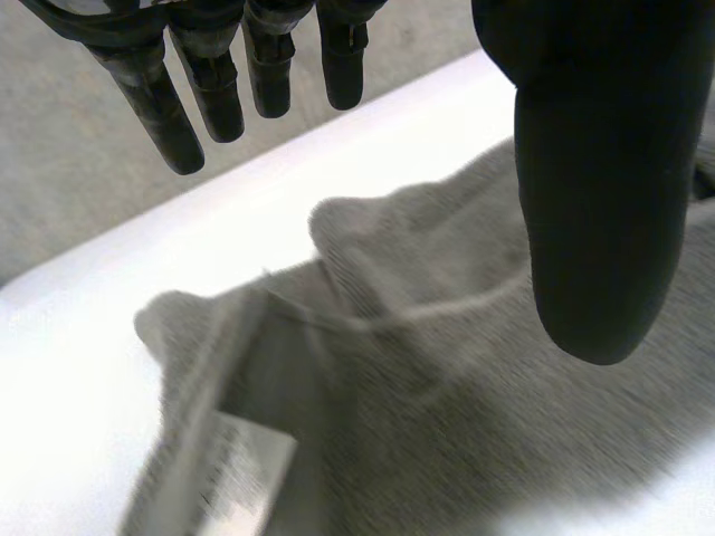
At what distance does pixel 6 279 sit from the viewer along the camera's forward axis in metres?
0.663

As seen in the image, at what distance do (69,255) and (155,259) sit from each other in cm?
22.7

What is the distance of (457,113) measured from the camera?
0.621 m

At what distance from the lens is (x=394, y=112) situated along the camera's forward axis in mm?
679

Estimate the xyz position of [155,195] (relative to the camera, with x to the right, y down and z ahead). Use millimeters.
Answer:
(-325, -122, 700)

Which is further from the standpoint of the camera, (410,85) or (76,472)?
(410,85)

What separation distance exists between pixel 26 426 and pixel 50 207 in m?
0.399

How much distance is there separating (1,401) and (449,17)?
32.57 inches

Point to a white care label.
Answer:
(241, 468)

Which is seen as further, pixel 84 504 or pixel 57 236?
pixel 57 236

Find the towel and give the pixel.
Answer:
(448, 390)

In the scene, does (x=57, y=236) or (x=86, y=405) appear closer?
(x=86, y=405)

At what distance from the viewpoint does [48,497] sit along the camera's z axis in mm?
323

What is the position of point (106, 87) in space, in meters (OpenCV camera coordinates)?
(-0.357, -0.261, 0.616)

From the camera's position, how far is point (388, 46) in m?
0.741

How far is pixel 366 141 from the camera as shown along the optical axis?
2.049 feet

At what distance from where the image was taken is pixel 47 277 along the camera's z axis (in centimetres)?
61.7

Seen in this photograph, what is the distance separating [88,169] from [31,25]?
0.188 meters

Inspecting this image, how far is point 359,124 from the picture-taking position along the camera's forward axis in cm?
68.7
